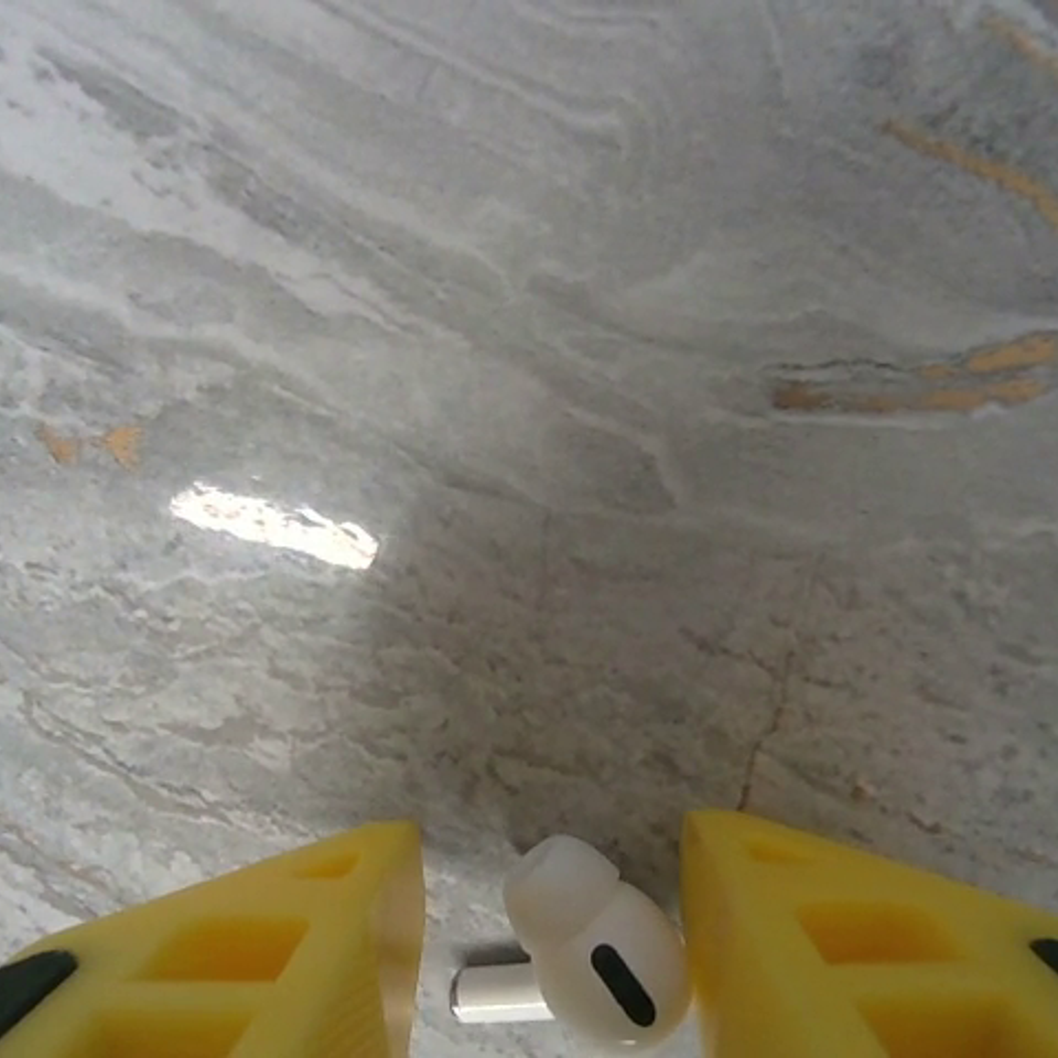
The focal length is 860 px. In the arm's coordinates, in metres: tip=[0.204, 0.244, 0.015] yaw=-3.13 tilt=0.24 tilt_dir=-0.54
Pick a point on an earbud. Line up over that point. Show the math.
Earbud: pixel (605, 948)
Going straight down, the gripper lands at: (550, 855)
Offset right in the picture ≈ 0.007 m
Offset up in the picture ≈ -0.006 m
Picture right, in the arm's axes = (cos(yaw), sin(yaw)) = (cos(-3.13), sin(-3.13)) = (-1.000, -0.012)
Picture up, in the arm's axes = (-sin(yaw), cos(yaw)) = (0.012, -1.000)
Move = offset right × picture right + offset up × picture up = 0.007 × (-1.000, -0.012) + (-0.006) × (0.012, -1.000) = (-0.007, 0.006) m
New position = tip + move = (0.204, 0.244) + (-0.007, 0.006) = (0.197, 0.250) m
Length of the move = √((-0.007)² + 0.006²) = 0.009 m
Lined up before the move (within 0.02 m)? 0.009 < 0.02, so yes
